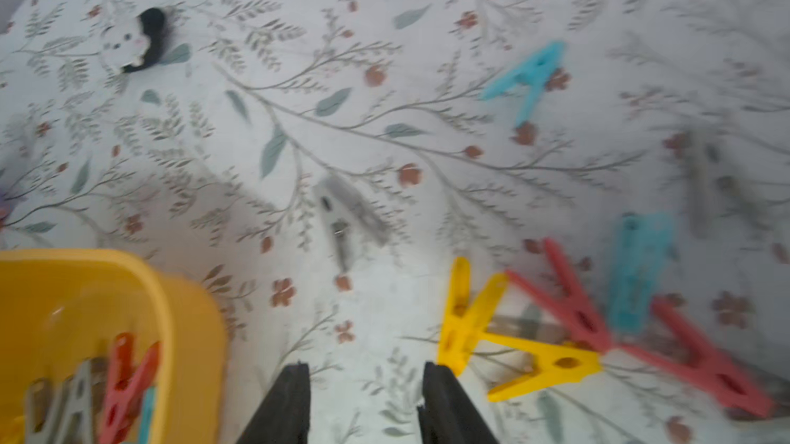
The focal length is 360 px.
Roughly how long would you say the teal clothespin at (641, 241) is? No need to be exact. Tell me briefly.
Around 6 centimetres long.
